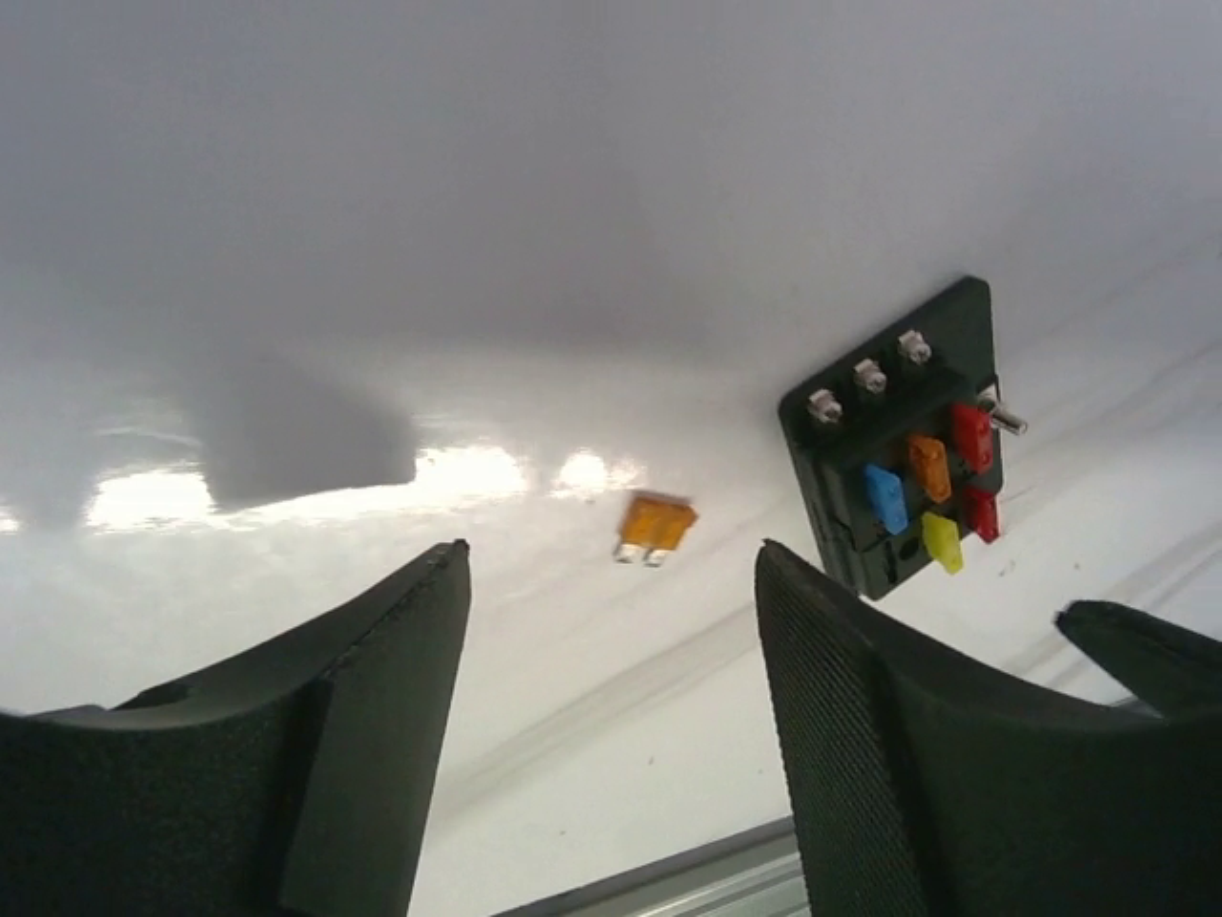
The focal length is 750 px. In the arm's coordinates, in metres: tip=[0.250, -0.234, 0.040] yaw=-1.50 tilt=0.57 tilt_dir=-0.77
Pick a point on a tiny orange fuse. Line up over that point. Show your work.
Tiny orange fuse: at (655, 524)
Spot straight below the gripper: (523, 477)
Gap right in the picture ≈ 0.034 m
Gap up in the picture ≈ -0.022 m
Picture right, in the arm's axes = (cos(yaw), sin(yaw)) = (cos(-1.50), sin(-1.50)) = (0.071, -0.997)
Picture up, in the arm's axes = (-sin(yaw), cos(yaw)) = (0.997, 0.071)
Move = gap right * picture right + gap up * picture up = 0.034 * (0.071, -0.997) + (-0.022) * (0.997, 0.071) = (-0.020, -0.035) m
Target = tip + move = (0.250, -0.234) + (-0.020, -0.035) = (0.230, -0.269) m
Distance to move = sqrt((-0.020)^2 + (-0.035)^2) = 0.040 m
Already lined up (within 0.02 m)? 0.040 >= 0.02, so no
